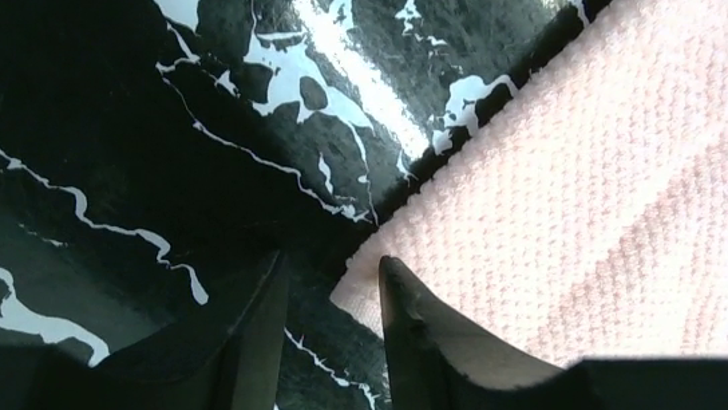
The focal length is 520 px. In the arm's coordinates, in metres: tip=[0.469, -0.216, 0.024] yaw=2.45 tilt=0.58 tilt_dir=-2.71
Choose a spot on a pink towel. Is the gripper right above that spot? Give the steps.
Pink towel: at (594, 225)
Going straight down, the gripper lands at: (324, 254)
Gap right in the image ≈ 0.090 m
Gap up in the image ≈ 0.004 m
Image right, in the arm's axes = (cos(yaw), sin(yaw)) = (cos(2.45), sin(2.45)) = (-0.770, 0.638)
Image up, in the arm's axes = (-sin(yaw), cos(yaw)) = (-0.638, -0.770)
Move = gap right × image right + gap up × image up = 0.090 × (-0.770, 0.638) + 0.004 × (-0.638, -0.770) = (-0.072, 0.054) m
Goal = tip + move = (0.469, -0.216) + (-0.072, 0.054) = (0.397, -0.162) m
Length of the move = √((-0.072)² + 0.054²) = 0.090 m
Lined up (within 0.02 m)? 0.090 ≥ 0.02, so no
